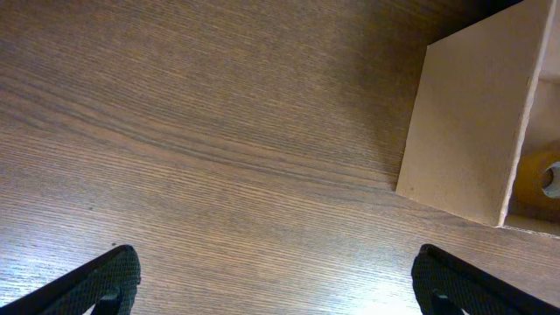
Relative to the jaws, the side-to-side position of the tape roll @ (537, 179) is 23.7 cm to the right.
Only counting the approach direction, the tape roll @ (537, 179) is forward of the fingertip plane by 15.4 cm.
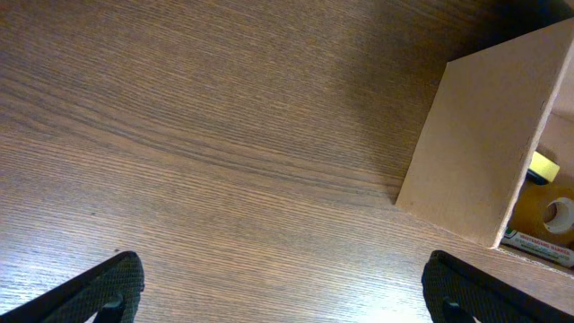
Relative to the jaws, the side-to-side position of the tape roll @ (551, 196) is 24.7 cm to the right.
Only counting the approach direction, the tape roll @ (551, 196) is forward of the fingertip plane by 15.9 cm.
